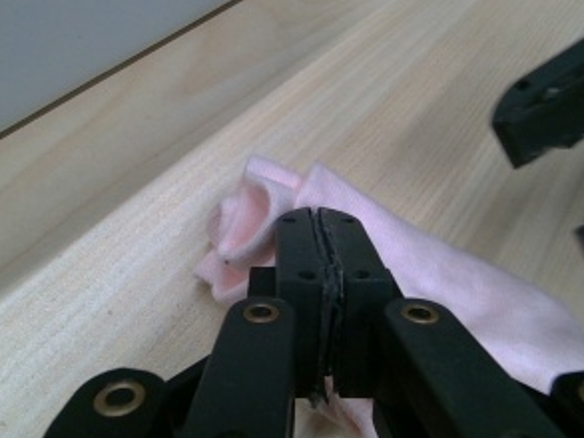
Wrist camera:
depth of the pink cloth at x=463, y=275
Reply in plain English.
The distance between the lens and the pink cloth at x=463, y=275 is 4.1 in.
Would you say the spot at pixel x=505, y=210 or the spot at pixel x=74, y=26 is farther from the camera? Reply in plain English.
Ranking the spot at pixel x=505, y=210 and the spot at pixel x=74, y=26 by depth, the farther comes out as the spot at pixel x=505, y=210.
Based on this photo, what's the distance between the spot at pixel x=505, y=210 and the spot at pixel x=74, y=26? Reply in plain English.
The real-world distance between the spot at pixel x=505, y=210 and the spot at pixel x=74, y=26 is approximately 6.1 in.
What's the camera's distance to the spot at pixel x=557, y=108? Reply in plain English.
The camera is separated from the spot at pixel x=557, y=108 by 4.4 in.
So how far away from us is the spot at pixel x=232, y=287 in this picture? Reply in plain English.
The image puts the spot at pixel x=232, y=287 at a depth of 4.1 in.
Give me the range from the camera to the spot at pixel x=361, y=263. Reply in plain English.
From the lens, the spot at pixel x=361, y=263 is about 3.1 in away.
camera to the spot at pixel x=319, y=409 distance pls
Reply in plain English.
From the viewpoint of this photo, the spot at pixel x=319, y=409 is 3.9 in away.
